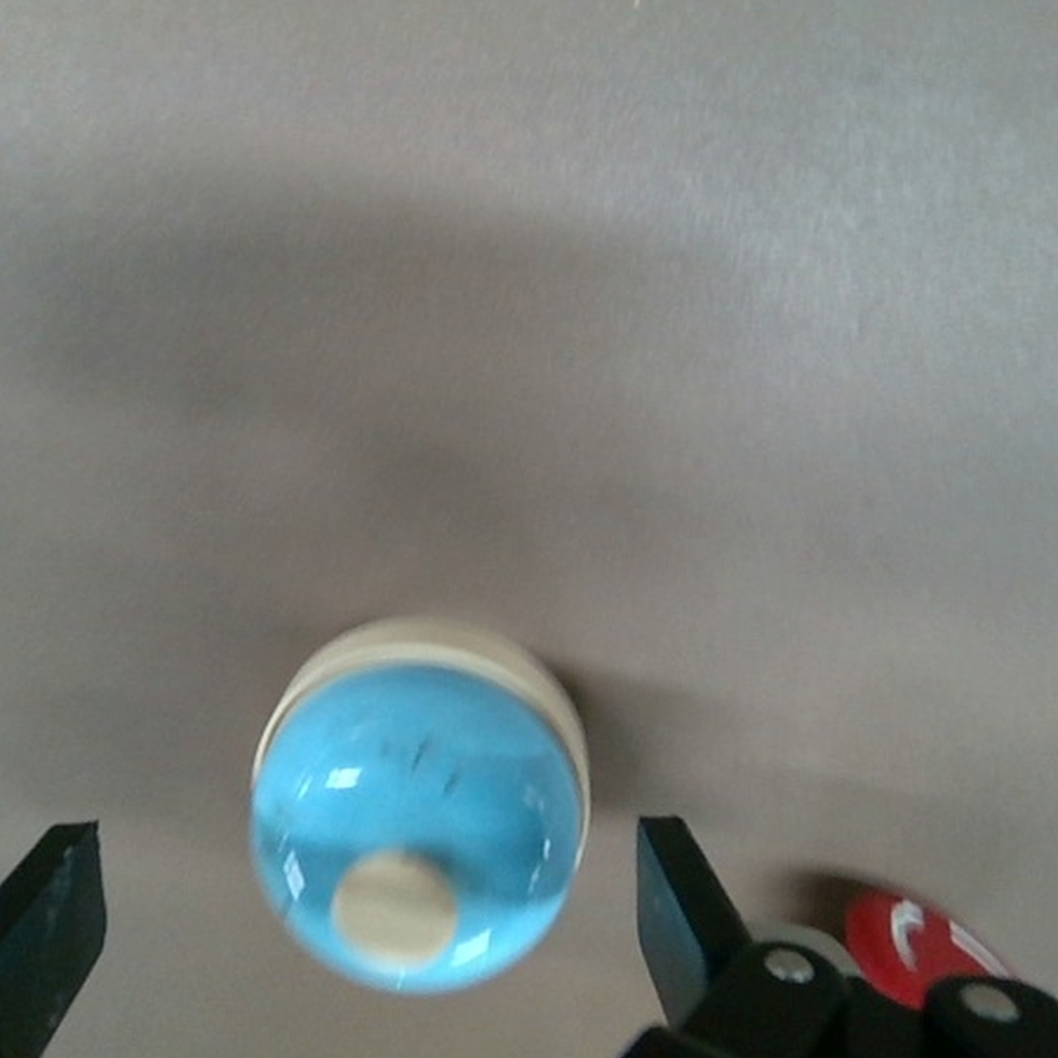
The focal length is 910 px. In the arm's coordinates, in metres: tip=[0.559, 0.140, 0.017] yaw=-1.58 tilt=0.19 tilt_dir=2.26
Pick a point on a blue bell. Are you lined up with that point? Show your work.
Blue bell: pixel (422, 821)
Where the gripper would land: (368, 835)
Error right in the image ≈ 0.013 m
Error up in the image ≈ 0.016 m
Image right, in the arm's axes = (cos(yaw), sin(yaw)) = (cos(-1.58), sin(-1.58)) = (-0.009, -1.000)
Image up, in the arm's axes = (-sin(yaw), cos(yaw)) = (1.000, -0.009)
Move = error right × image right + error up × image up = 0.013 × (-0.009, -1.000) + 0.016 × (1.000, -0.009) = (0.016, -0.013) m
Goal = tip + move = (0.559, 0.140) + (0.016, -0.013) = (0.575, 0.127) m
Length of the move = √(0.016² + (-0.013)²) = 0.021 m
Lined up (within 0.02 m)? 0.021 ≥ 0.02, so no
